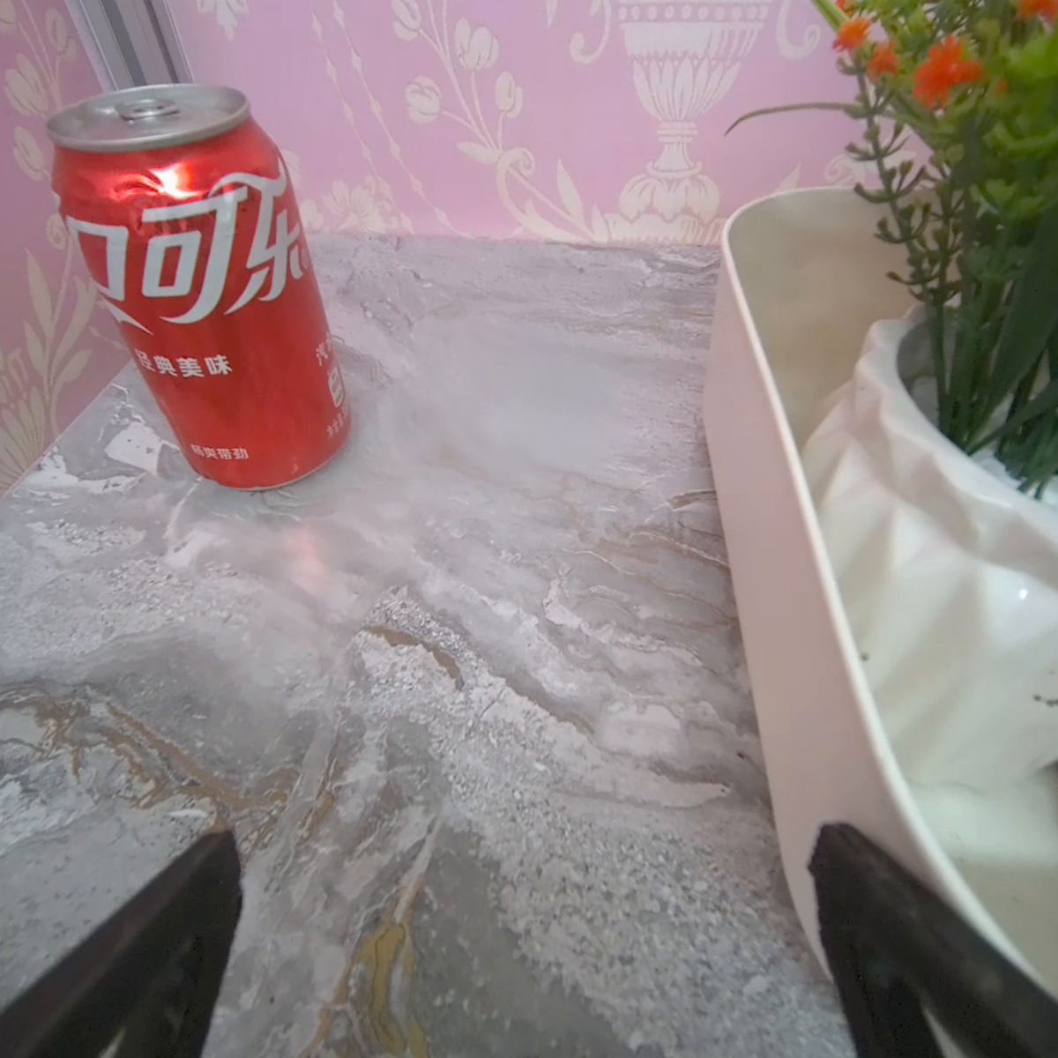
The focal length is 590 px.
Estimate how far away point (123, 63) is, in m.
0.349
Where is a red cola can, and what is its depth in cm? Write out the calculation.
Pixel: (180, 214)
Opposite edges: (117, 321), (305, 240)
Apparent size = √((305 - 117)² + (321 - 240)²) = 205 px
Actual size ≈ 6.0 cm
Depth = focal length × actual size / apparent size = 590 × 6.0 / 205 = 17.3 cm
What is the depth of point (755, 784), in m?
0.159
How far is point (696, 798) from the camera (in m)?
0.157
